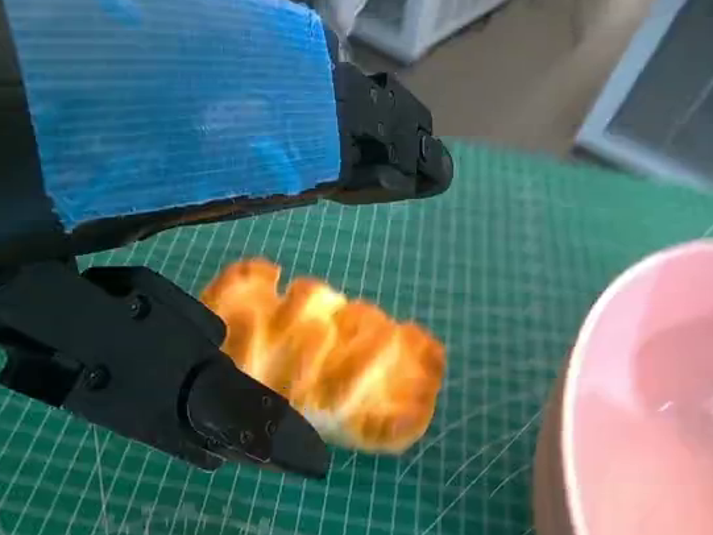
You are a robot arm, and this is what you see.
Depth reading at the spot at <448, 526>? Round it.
22 cm
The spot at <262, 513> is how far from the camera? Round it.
21 cm
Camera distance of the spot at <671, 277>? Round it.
21 cm
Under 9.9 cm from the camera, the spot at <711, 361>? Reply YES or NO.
NO
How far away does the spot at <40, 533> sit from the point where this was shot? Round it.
20 cm
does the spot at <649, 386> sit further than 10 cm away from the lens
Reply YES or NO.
YES
